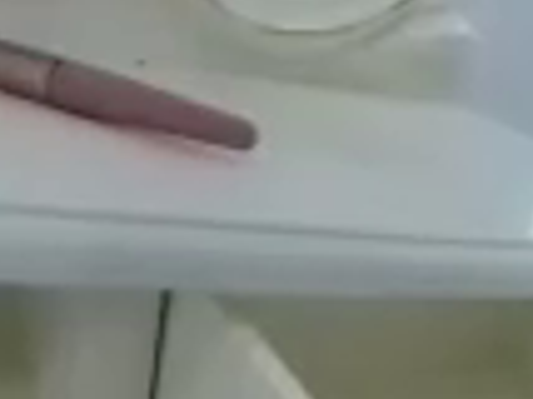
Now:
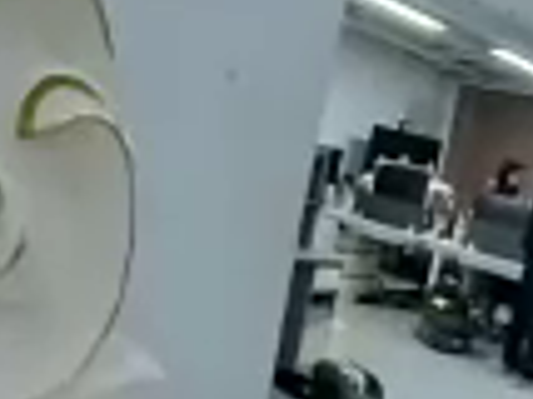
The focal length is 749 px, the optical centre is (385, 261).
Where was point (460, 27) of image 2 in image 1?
out of view
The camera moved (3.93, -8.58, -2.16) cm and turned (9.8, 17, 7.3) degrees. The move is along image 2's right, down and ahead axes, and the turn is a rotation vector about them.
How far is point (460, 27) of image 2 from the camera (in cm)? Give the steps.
Same point in image 1: out of view, so can't triangulate
Depth by eye ~ 423.5 cm
